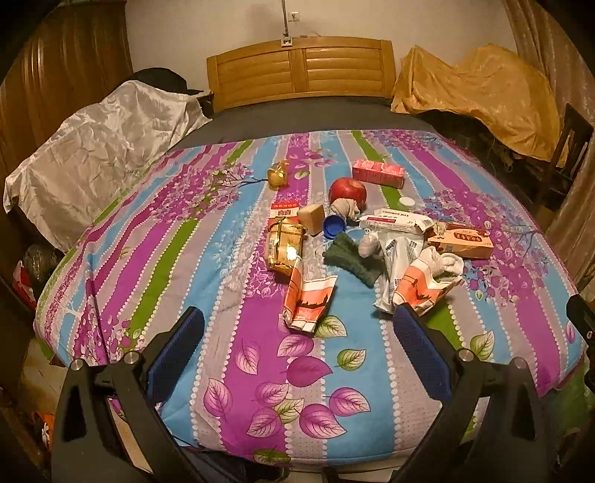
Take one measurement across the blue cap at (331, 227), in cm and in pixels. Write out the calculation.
Real size ≈ 4.1 cm
Endpoints: (322, 227), (346, 227)
Apparent size = 346 - 322 = 24 px
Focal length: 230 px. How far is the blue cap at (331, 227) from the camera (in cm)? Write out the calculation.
Distance from the camera = focal length · real size / apparent size = 230 · 4.1 / 24 = 39.3 cm
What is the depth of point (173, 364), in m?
0.07
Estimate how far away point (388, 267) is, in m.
0.31
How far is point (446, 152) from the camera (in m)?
0.67
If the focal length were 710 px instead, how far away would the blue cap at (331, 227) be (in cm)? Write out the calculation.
Distance from the camera = focal length · real size / apparent size = 710 · 4.1 / 24 = 121.3 cm
